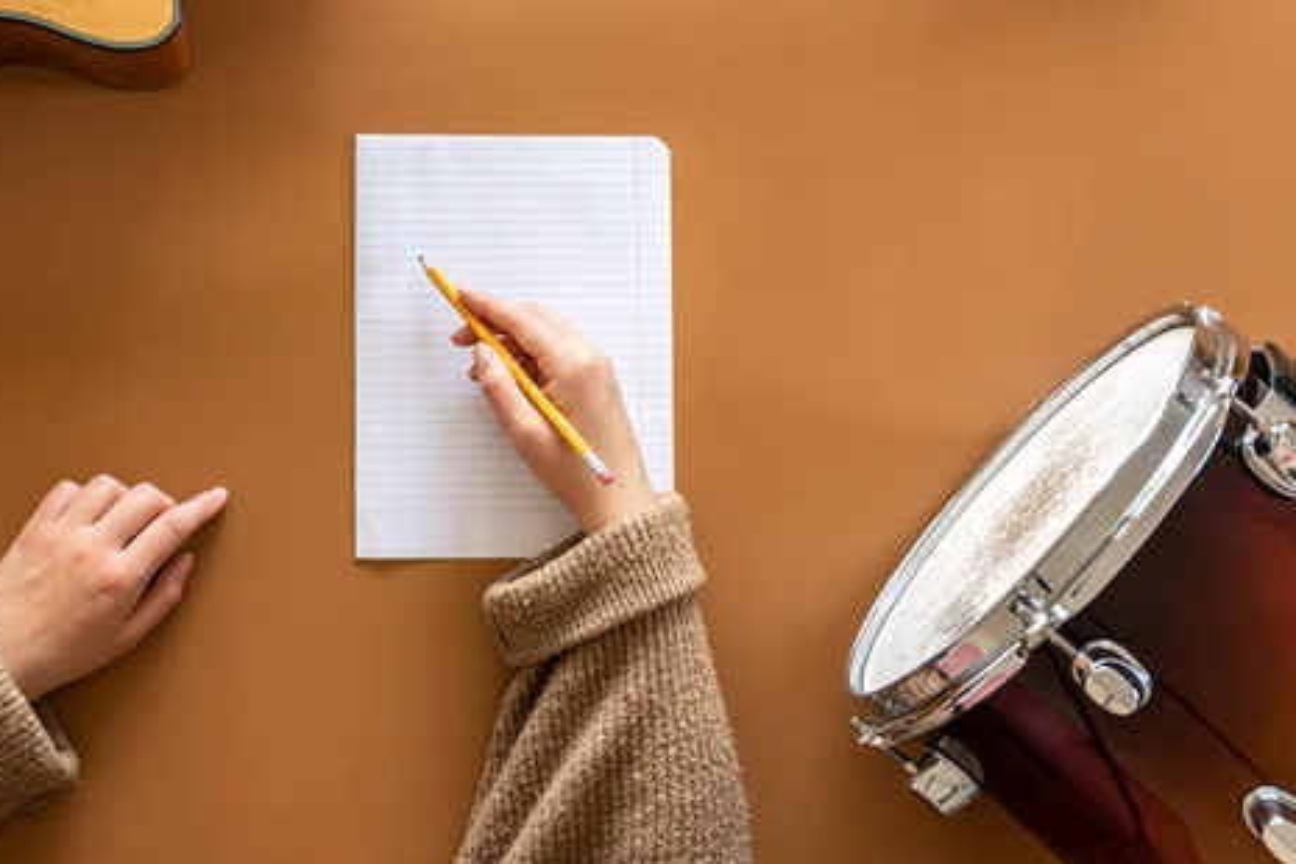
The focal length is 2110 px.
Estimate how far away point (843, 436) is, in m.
1.236
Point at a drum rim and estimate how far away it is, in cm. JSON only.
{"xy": [1077, 544], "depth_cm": 100.1}
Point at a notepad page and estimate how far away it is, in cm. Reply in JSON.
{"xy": [503, 249], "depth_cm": 123.1}
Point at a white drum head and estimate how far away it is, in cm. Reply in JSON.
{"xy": [1021, 511], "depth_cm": 111.0}
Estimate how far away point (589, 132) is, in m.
1.242
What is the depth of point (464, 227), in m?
1.231
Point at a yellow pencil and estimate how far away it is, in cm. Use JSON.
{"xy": [519, 377], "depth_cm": 117.6}
